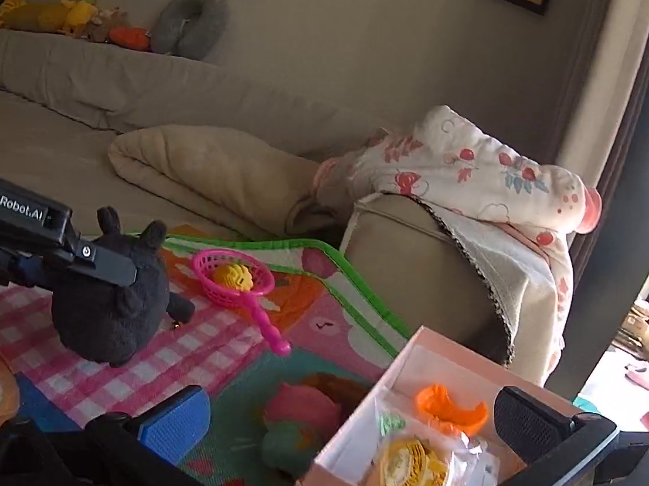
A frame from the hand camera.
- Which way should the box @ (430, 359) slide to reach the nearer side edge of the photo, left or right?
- Right
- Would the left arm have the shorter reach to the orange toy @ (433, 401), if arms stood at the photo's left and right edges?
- No
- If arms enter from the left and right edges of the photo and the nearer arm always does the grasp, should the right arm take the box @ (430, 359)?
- Yes
